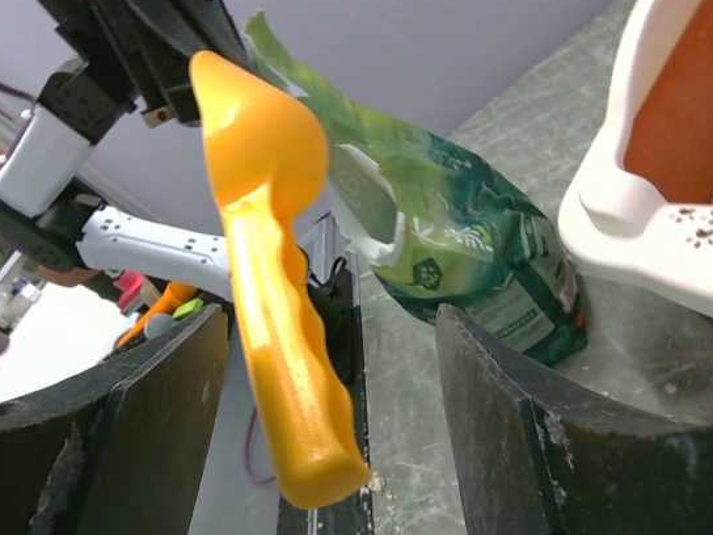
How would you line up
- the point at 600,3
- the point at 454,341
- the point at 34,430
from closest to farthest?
1. the point at 34,430
2. the point at 454,341
3. the point at 600,3

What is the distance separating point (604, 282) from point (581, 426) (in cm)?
39.3

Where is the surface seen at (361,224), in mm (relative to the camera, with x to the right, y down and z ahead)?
(3, -28, 335)

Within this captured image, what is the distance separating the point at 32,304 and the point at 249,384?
241.5 centimetres

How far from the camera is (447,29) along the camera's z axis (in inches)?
28.17

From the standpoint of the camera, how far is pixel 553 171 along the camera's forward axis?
54.7cm

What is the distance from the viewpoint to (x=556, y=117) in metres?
0.60

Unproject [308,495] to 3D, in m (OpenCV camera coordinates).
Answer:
(-0.012, 0.056, 0.129)

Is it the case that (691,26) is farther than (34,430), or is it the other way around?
(691,26)

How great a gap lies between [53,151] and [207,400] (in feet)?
1.45

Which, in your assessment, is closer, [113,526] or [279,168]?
[113,526]

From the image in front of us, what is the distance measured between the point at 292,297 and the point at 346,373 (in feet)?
1.41

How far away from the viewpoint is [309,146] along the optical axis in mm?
210

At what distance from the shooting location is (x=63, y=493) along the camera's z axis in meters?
0.07

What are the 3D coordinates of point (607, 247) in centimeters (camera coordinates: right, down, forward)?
(14.2, -1.2, 29.1)

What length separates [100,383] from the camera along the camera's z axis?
0.09 m

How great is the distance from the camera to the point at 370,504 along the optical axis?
452mm

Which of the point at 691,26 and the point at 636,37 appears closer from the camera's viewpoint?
the point at 636,37

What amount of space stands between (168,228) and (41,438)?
571 mm

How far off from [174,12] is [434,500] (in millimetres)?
385

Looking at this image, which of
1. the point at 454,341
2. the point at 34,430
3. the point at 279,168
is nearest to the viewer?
the point at 34,430

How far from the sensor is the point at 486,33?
0.72 metres

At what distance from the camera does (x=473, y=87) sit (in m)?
0.76
